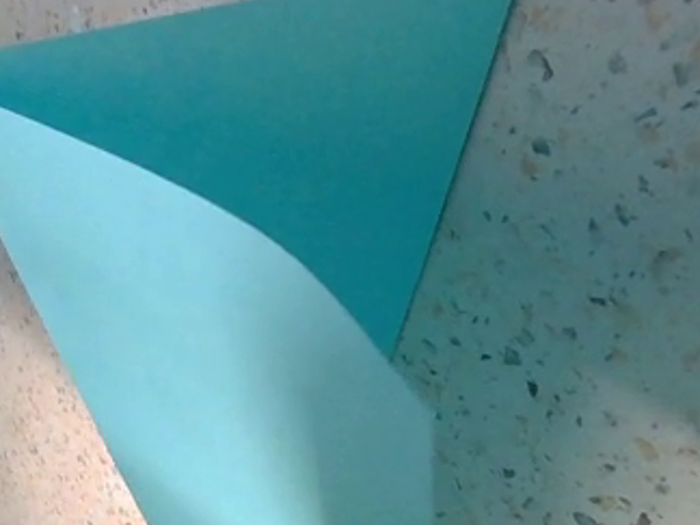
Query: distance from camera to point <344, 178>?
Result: 11.2cm
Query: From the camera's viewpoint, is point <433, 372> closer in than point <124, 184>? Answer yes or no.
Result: no
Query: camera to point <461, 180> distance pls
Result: 12.7cm
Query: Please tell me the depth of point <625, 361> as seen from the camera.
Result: 11.1cm
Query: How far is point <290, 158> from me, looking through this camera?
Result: 10.7cm
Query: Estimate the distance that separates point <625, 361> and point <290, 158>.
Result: 5.1cm
